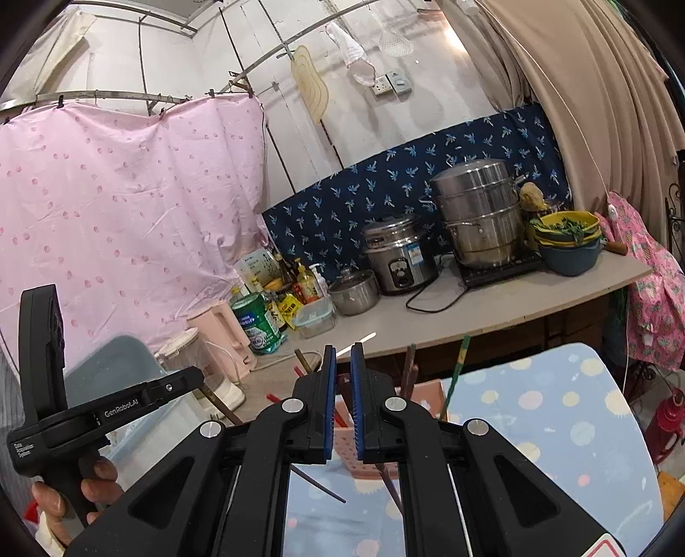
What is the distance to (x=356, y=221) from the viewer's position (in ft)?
3.874

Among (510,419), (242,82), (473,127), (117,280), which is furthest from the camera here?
(242,82)

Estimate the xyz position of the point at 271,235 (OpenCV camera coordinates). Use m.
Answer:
(-0.383, -0.273, 1.339)

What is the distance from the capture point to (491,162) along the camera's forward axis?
0.625 meters

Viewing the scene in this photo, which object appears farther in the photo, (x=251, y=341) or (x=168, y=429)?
(x=251, y=341)

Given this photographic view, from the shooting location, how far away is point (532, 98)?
0.697 meters

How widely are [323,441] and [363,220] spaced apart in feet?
3.804

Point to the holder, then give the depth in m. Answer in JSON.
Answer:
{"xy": [346, 454], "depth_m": 0.356}

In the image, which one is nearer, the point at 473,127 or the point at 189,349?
the point at 189,349

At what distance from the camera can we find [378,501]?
0.315m

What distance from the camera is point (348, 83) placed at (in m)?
1.007

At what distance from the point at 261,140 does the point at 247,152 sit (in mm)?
133

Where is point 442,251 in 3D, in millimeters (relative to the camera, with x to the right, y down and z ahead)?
(447, -166, 1140)

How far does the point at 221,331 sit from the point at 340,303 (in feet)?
1.420

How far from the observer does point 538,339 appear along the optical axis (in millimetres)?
657

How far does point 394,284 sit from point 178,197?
89.1cm

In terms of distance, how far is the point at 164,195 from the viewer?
77.0 centimetres

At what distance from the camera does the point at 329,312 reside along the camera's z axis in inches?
35.35
